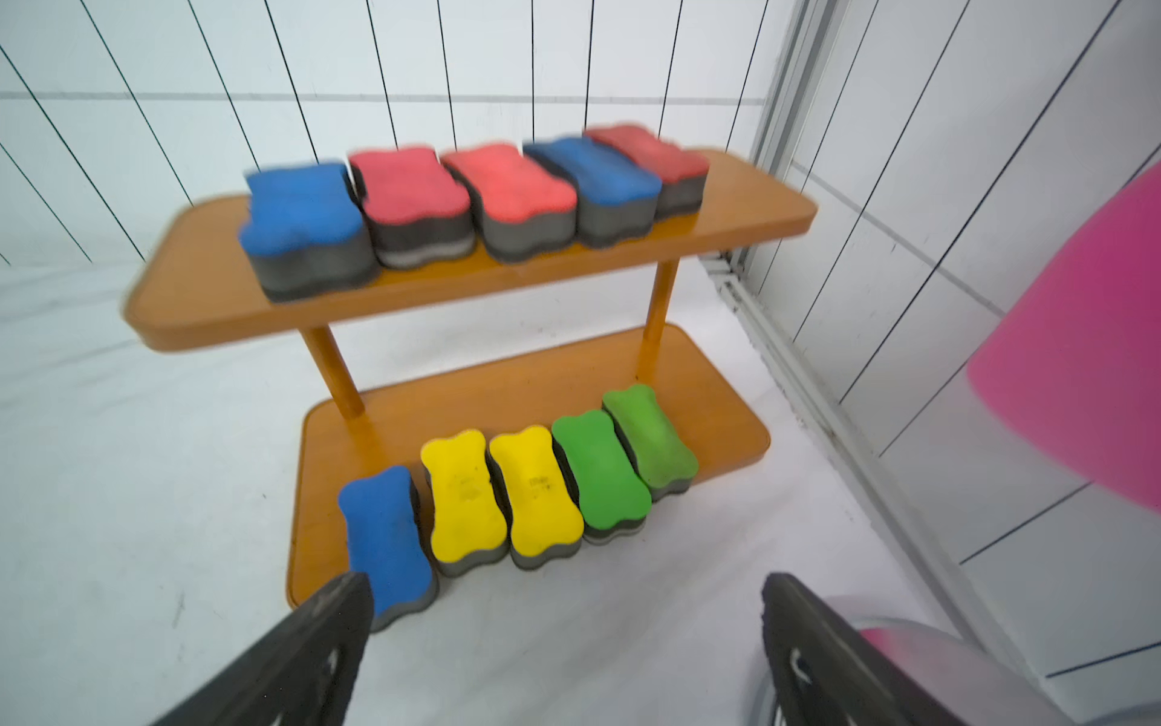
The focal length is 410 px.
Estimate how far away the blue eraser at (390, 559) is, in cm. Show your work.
Actual size: about 6.9 cm
Opposite edges: (370, 476), (403, 614)
Size in pixels = sqrt((403 - 370)^2 + (614 - 476)^2) = 142 px
Distance from the camera = focal length * actual size / size in pixels = 410 * 6.9 / 142 = 19.9 cm
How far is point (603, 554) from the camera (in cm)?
23.2
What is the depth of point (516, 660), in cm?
19.4
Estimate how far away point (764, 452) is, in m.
0.277
